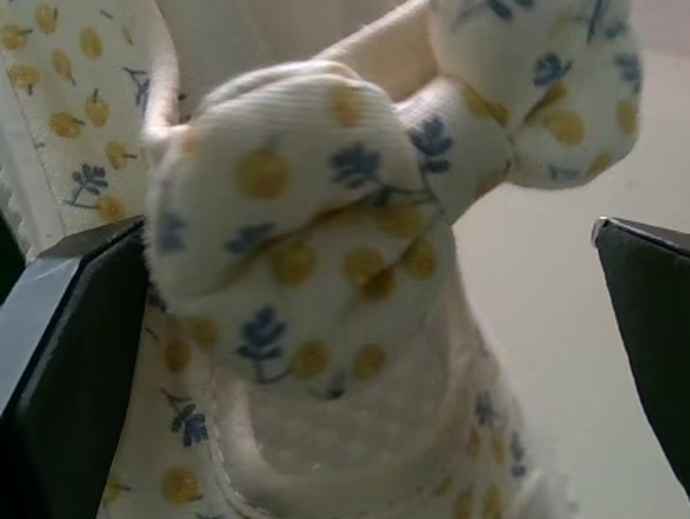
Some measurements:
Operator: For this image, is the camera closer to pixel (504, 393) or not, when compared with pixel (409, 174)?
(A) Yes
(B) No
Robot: (B) No
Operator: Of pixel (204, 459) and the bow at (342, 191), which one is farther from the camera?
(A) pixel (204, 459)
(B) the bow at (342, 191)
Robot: (A) pixel (204, 459)
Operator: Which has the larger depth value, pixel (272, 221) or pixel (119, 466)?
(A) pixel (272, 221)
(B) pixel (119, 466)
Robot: (B) pixel (119, 466)
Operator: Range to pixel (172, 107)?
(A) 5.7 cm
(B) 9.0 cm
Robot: (B) 9.0 cm
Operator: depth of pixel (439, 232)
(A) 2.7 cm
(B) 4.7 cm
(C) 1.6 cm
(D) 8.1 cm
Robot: (D) 8.1 cm
